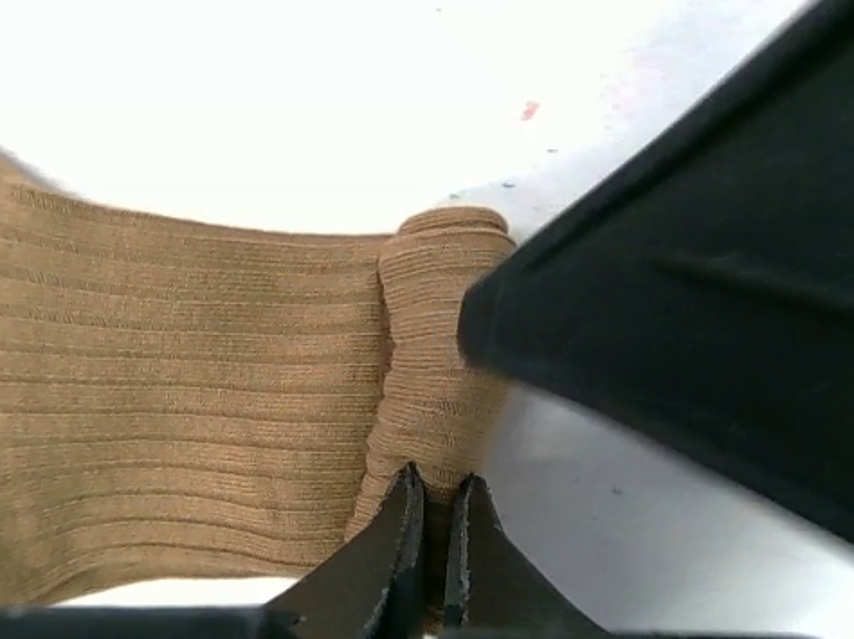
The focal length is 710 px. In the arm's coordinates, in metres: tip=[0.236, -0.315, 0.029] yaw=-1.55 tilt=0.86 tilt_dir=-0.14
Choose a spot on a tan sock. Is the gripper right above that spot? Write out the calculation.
Tan sock: pixel (148, 396)
Where the gripper would land: (441, 481)
Offset right in the image ≈ -0.064 m
Offset up in the image ≈ 0.019 m
Image right, in the arm's axes = (cos(yaw), sin(yaw)) = (cos(-1.55), sin(-1.55)) = (0.021, -1.000)
Image up, in the arm's axes = (-sin(yaw), cos(yaw)) = (1.000, 0.021)
Move = offset right × image right + offset up × image up = -0.064 × (0.021, -1.000) + 0.019 × (1.000, 0.021) = (0.018, 0.064) m
Goal = tip + move = (0.236, -0.315) + (0.018, 0.064) = (0.254, -0.251) m
Length of the move = √(0.018² + 0.064²) = 0.066 m
Lined up (within 0.02 m)? 0.066 ≥ 0.02, so no
